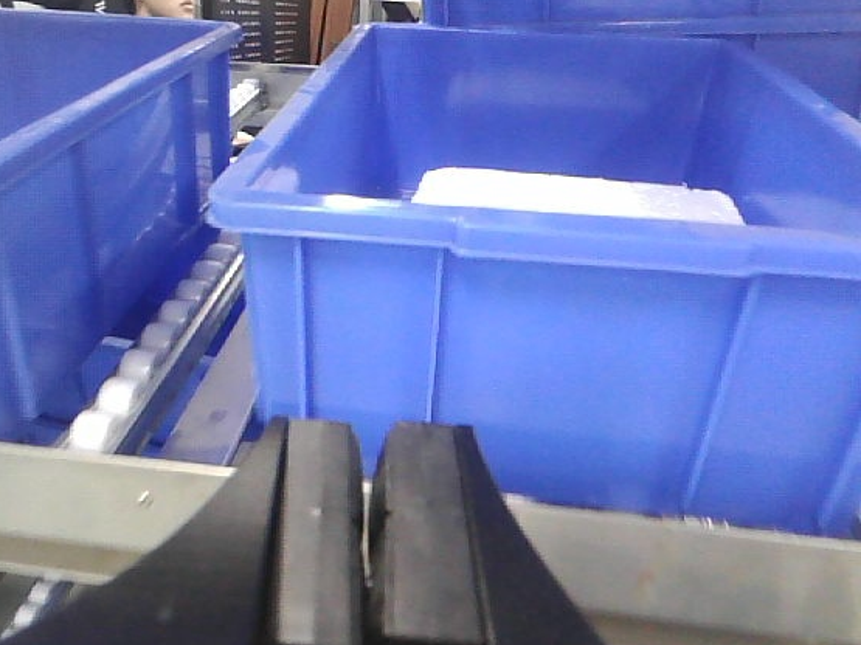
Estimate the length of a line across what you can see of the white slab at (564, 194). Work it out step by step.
True size ~ 24.4 cm
Edge pixels: (417, 185), (734, 205)
Apparent size = sqrt((734 - 417)**2 + (205 - 185)**2) = 318 px
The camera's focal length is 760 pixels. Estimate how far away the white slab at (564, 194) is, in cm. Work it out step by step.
Depth = focal length * true size / apparent size = 760 * 24.4 / 318 = 58.3 cm
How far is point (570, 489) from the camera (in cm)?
41.9
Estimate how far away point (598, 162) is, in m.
0.761
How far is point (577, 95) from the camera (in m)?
0.741
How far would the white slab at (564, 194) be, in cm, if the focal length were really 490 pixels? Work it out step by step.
Depth = focal length * true size / apparent size = 490 * 24.4 / 318 = 37.6 cm
